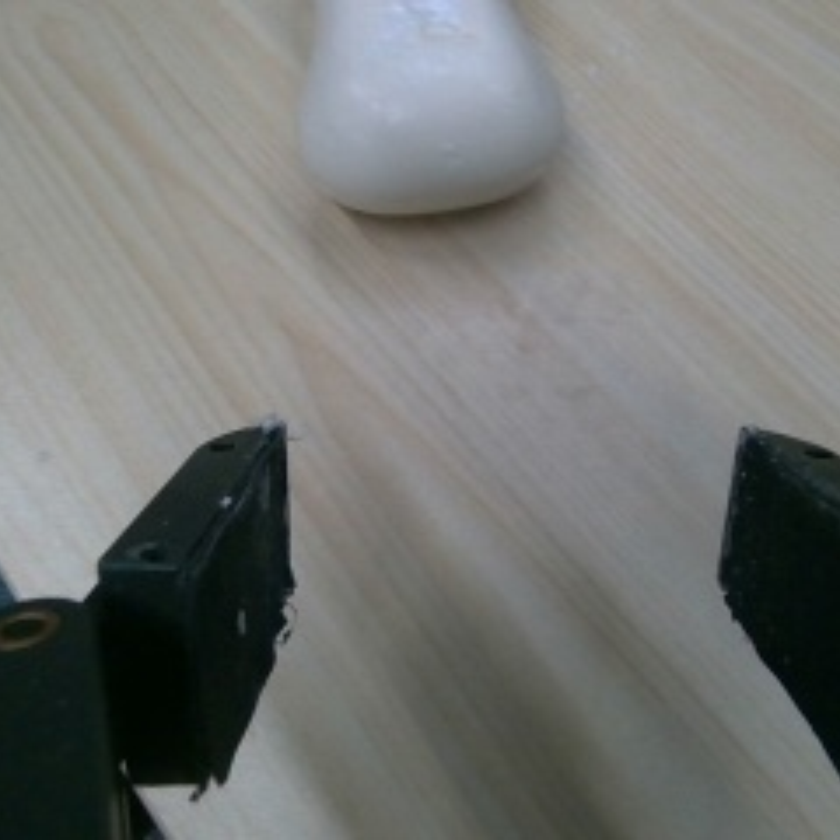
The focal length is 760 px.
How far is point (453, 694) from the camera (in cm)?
12.8
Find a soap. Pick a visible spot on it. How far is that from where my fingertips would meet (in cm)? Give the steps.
Where the fingertips would meet: at (492, 478), depth: about 11.2 cm
Soap: at (432, 96), depth: about 13.9 cm
Forward = object depth - fingertip depth = 13.9 - 11.2 = 2.7 cm
Right of the fingertips: about -0.9 cm
Down from the fingertips: about -6.8 cm
Distance = sqrt(forward^2 + right^2 + down^2) = sqrt(2.7^2 + (-0.9)^2 + (-6.8)^2) = 7.4 cm
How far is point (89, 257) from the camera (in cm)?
15.8
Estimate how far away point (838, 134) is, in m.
0.166
